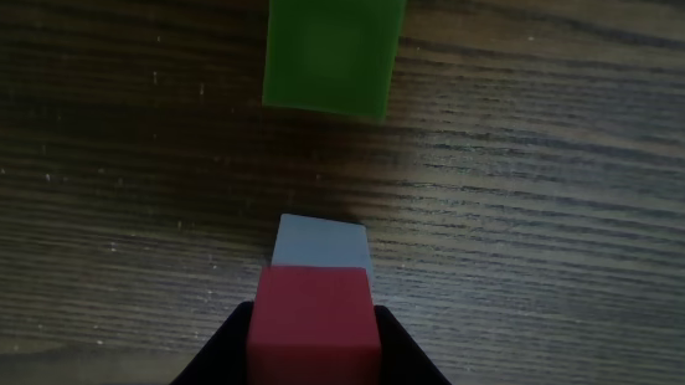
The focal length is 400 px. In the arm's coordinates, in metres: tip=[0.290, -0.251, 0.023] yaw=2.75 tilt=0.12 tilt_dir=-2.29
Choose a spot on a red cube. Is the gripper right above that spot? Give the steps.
Red cube: at (312, 337)
Where the gripper would land: (311, 256)
Error right in the image ~ 0.002 m
Error up in the image ~ 0.014 m, after correcting for the viewing angle (in raw pixels, the point is below the landing spot)
Image right, in the arm's axes = (cos(yaw), sin(yaw)) = (cos(2.75), sin(2.75)) = (-0.924, 0.382)
Image up, in the arm's axes = (-sin(yaw), cos(yaw)) = (-0.382, -0.924)
Move = error right * image right + error up * image up = 0.002 * (-0.924, 0.382) + 0.014 * (-0.382, -0.924) = (-0.007, -0.012) m
Target = tip + move = (0.290, -0.251) + (-0.007, -0.012) = (0.283, -0.263) m
Length of the move = sqrt((-0.007)**2 + (-0.012)**2) = 0.014 m
Lined up (within 0.02 m)? 0.014 < 0.02, so yes
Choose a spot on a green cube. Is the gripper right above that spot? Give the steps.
Green cube: at (334, 16)
Where the gripper would land: (311, 256)
Error right in the image ~ 0.006 m
Error up in the image ~ 0.070 m
Image right, in the arm's axes = (cos(yaw), sin(yaw)) = (cos(2.75), sin(2.75)) = (-0.924, 0.382)
Image up, in the arm's axes = (-sin(yaw), cos(yaw)) = (-0.382, -0.924)
Move = error right * image right + error up * image up = 0.006 * (-0.924, 0.382) + 0.070 * (-0.382, -0.924) = (-0.032, -0.062) m
Target = tip + move = (0.290, -0.251) + (-0.032, -0.062) = (0.258, -0.313) m
Length of the move = sqrt((-0.032)**2 + (-0.062)**2) = 0.070 m
Lined up (within 0.02 m)? 0.070 >= 0.02, so no
